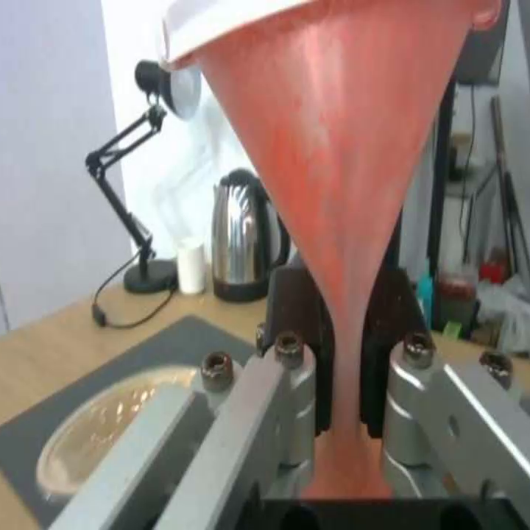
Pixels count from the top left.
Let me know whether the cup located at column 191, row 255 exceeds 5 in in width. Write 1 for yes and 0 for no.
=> 0
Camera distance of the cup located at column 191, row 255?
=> Approx. 890 mm.
